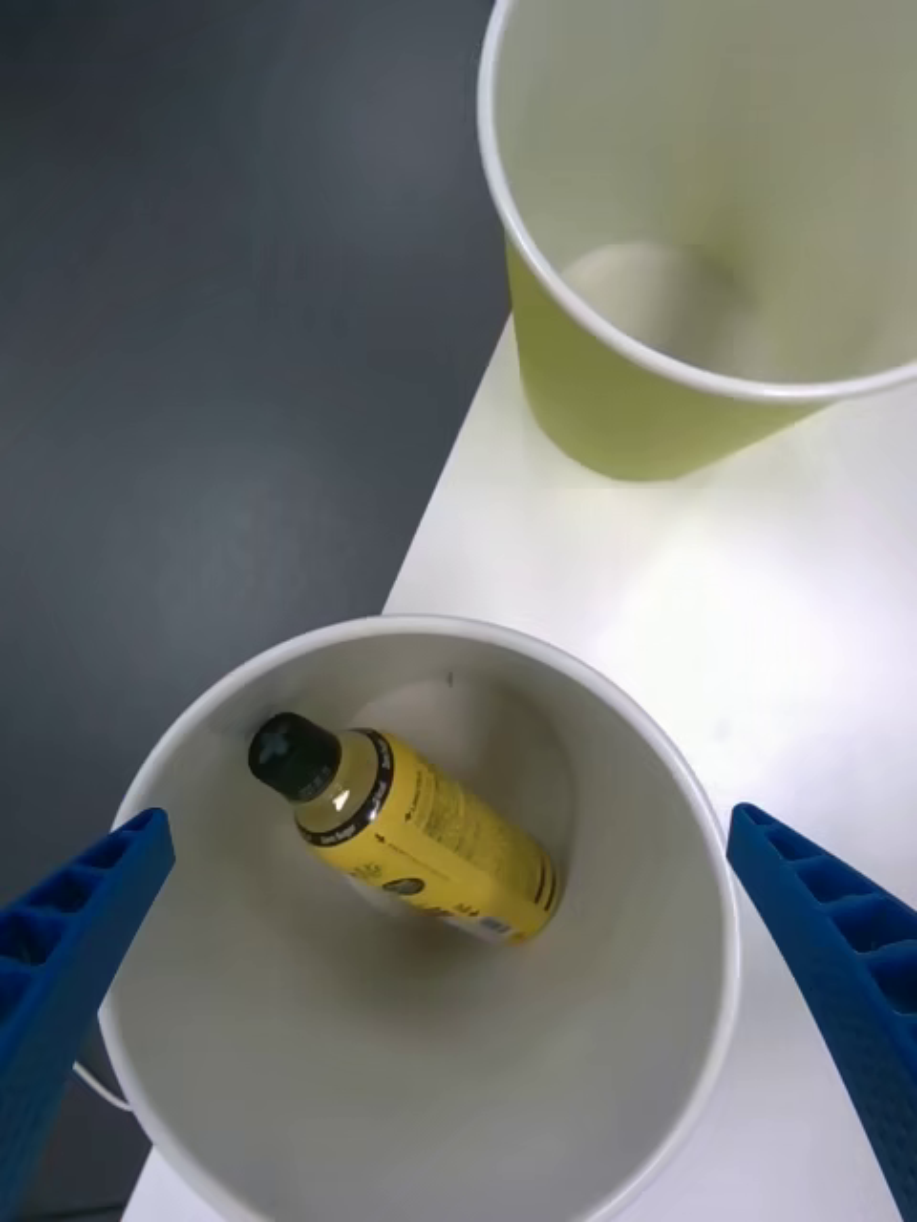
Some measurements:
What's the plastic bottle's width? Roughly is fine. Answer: About 0.06 m.
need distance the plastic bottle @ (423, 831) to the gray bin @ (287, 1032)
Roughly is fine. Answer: About 0.10 m.
